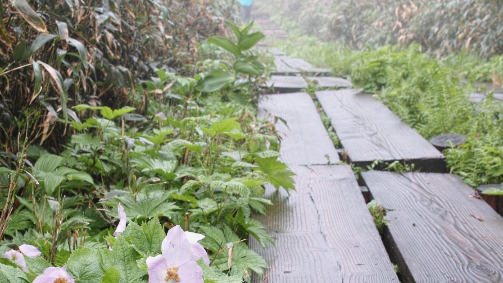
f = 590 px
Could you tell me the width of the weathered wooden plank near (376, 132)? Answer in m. 0.22 meters
